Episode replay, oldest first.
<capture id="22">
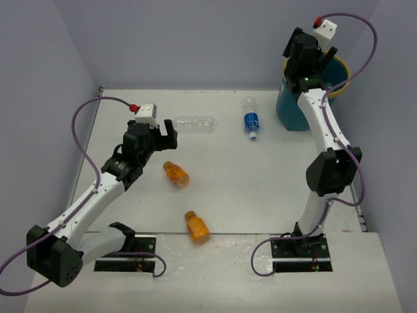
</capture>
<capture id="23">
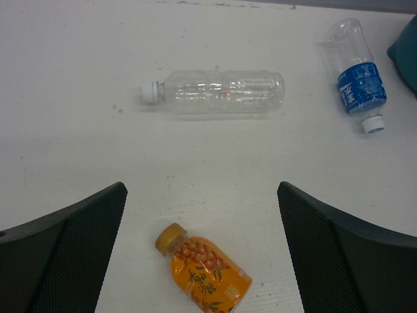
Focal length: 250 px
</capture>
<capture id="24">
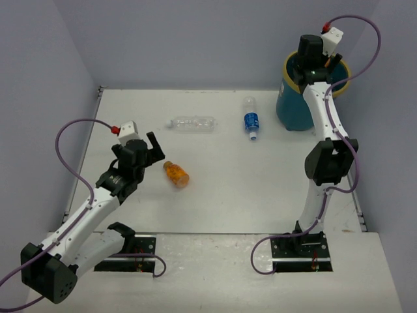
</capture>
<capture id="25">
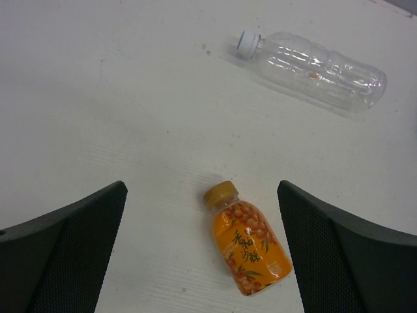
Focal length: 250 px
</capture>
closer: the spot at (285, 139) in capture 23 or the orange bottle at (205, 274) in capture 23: orange bottle at (205, 274) in capture 23
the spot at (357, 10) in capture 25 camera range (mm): 446
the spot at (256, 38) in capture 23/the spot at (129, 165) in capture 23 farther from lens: spot at (256, 38) in capture 23
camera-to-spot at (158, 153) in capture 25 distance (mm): 314
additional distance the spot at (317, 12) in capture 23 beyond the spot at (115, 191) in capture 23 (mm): 391
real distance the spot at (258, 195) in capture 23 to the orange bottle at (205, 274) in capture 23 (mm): 149
